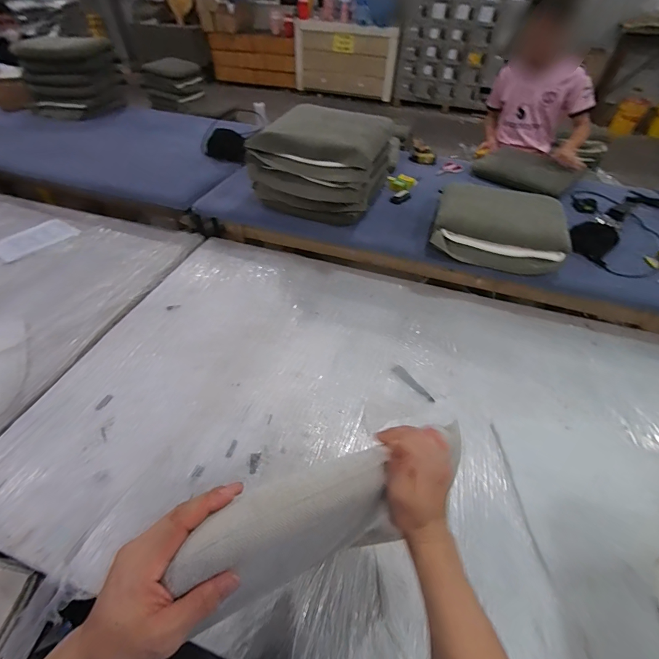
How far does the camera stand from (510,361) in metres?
1.09

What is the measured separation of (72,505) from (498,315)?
52.80 inches

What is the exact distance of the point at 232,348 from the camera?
1097mm

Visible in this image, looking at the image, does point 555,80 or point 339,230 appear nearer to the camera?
point 339,230

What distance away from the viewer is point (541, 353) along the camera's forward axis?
1.11 meters

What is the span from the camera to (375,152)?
3.998 ft

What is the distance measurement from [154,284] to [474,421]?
48.26 inches

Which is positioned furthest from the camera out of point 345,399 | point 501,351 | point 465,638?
point 501,351

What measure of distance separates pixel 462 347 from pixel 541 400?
0.871 ft

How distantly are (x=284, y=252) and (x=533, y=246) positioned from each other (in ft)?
3.06

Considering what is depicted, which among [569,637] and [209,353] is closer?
[569,637]

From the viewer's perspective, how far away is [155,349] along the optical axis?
1104mm

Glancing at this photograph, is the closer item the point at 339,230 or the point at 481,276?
the point at 481,276

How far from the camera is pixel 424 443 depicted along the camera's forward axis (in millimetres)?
437

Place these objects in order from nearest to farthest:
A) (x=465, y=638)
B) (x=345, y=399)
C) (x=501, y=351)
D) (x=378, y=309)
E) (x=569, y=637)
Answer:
(x=465, y=638), (x=569, y=637), (x=345, y=399), (x=501, y=351), (x=378, y=309)

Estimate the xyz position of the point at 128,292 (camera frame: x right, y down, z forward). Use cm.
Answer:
(-75.0, -13.9, 128.7)

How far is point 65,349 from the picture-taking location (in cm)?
110.5

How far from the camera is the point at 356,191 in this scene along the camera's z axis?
3.949 ft

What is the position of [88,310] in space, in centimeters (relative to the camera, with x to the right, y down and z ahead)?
(-84.8, -6.8, 121.2)

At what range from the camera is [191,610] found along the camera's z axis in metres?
0.28

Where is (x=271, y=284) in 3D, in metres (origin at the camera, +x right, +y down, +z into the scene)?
(-0.224, -0.172, 1.328)

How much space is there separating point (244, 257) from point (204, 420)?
75.4 centimetres

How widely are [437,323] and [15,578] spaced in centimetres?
131.3
